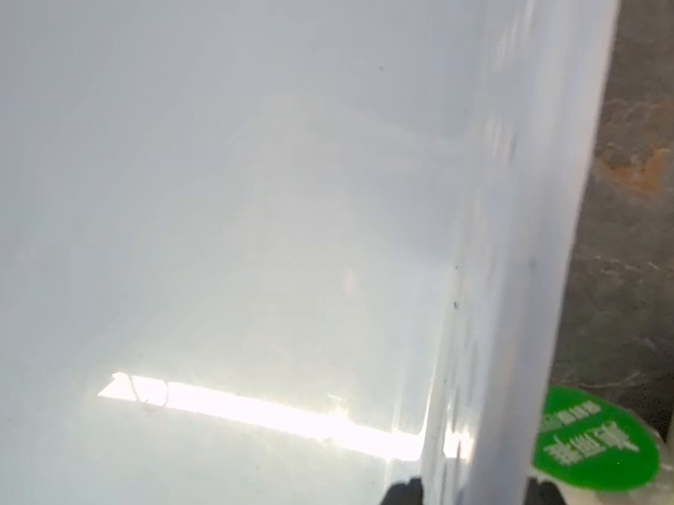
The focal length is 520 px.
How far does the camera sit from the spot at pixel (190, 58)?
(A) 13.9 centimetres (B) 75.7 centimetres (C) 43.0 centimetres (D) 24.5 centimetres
A
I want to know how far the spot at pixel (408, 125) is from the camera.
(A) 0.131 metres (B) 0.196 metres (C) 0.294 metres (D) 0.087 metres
A
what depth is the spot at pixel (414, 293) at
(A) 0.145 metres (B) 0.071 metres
A
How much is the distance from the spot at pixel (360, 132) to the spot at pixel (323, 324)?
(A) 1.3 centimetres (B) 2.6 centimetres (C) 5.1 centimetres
C
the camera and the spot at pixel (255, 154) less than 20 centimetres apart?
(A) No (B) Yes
B
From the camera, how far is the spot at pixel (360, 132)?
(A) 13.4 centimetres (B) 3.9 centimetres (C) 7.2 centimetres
A
